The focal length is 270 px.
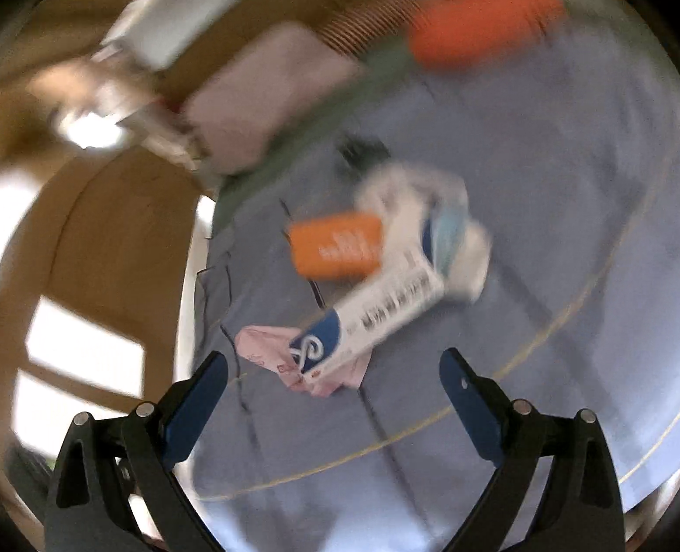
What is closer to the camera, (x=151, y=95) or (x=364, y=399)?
(x=364, y=399)

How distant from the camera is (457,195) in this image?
22.5 cm

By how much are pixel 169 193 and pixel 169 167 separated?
0.140m

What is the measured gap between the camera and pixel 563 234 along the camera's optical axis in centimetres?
16.2

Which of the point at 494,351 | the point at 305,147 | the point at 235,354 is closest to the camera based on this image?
the point at 494,351

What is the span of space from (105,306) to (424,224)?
515 mm

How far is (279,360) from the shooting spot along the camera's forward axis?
0.226 meters

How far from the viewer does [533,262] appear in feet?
0.572

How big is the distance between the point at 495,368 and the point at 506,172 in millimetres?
182

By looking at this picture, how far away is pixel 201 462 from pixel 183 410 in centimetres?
39.8

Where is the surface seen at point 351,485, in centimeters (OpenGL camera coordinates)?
(1.1, -18.8, -18.9)

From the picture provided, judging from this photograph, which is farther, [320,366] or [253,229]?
[253,229]

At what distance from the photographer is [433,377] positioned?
19.3 cm

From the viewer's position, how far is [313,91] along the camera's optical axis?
0.533 m

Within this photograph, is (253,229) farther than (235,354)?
Yes

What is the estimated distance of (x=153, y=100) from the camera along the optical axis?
759 mm

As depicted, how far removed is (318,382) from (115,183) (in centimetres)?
69.9

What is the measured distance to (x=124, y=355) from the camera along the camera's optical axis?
0.341m

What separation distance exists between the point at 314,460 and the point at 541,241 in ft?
0.947

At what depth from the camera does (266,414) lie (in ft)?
0.921

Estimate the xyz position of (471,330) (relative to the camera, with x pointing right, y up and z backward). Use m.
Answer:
(0.103, -0.043, -0.190)

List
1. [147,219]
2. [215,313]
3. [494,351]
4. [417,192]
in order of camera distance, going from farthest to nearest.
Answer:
[147,219]
[215,313]
[417,192]
[494,351]

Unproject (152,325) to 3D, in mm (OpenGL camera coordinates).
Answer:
(-357, -95, -416)
